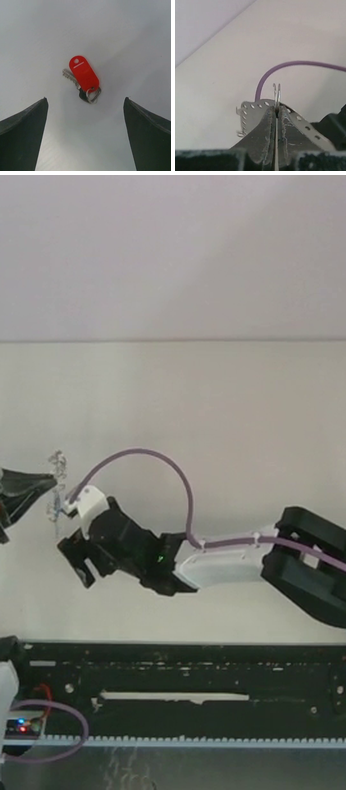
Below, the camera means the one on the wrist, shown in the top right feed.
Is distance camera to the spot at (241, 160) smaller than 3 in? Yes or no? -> Yes
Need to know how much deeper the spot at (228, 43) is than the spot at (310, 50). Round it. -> 5 in
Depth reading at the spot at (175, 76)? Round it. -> 29 in
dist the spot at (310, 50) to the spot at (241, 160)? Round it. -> 26 in
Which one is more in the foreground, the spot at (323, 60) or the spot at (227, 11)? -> The spot at (323, 60)
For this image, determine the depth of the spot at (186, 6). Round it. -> 28 in
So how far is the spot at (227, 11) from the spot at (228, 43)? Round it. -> 6 in
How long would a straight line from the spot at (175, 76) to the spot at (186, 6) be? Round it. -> 9 in
